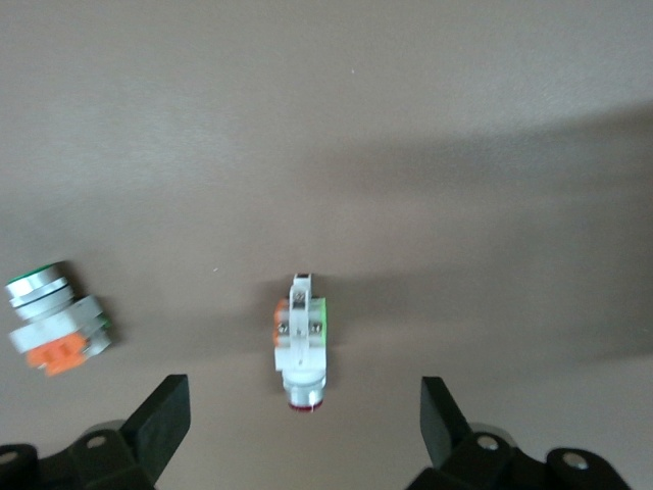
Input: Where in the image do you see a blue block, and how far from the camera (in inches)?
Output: I can't tell, because I don't see any blue block.
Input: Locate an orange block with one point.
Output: x=60, y=352
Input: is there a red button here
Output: yep
